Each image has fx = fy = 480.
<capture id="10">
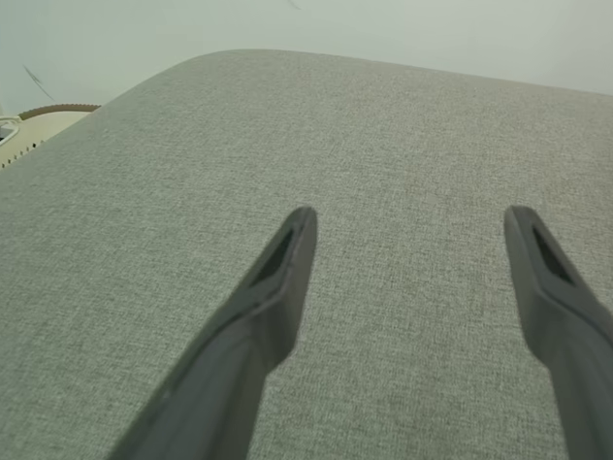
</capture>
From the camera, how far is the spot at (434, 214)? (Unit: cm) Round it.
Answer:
The camera is 25 cm from the spot at (434, 214).
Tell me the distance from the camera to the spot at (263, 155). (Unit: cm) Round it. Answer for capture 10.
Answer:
The depth is 30 cm.
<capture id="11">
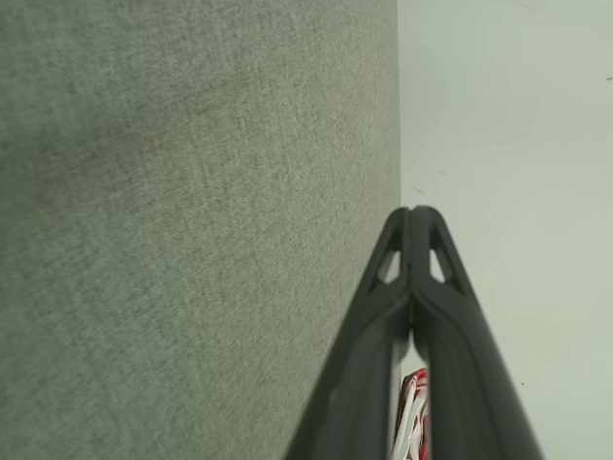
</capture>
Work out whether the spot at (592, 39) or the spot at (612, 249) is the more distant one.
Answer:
The spot at (612, 249), it's more distant.
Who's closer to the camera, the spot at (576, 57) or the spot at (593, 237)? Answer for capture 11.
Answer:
The spot at (576, 57) is nearer.
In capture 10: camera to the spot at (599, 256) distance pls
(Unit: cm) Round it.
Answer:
Close to 21 cm.
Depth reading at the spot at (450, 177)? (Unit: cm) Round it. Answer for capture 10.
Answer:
It's about 27 cm away.
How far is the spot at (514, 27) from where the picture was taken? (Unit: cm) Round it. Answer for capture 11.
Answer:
The depth is 35 cm.
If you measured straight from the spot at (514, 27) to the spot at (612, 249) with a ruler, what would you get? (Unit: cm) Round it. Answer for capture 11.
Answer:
Roughly 22 cm in a straight line.
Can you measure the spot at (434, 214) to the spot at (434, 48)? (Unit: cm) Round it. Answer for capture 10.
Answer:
That's roughly 38 cm.
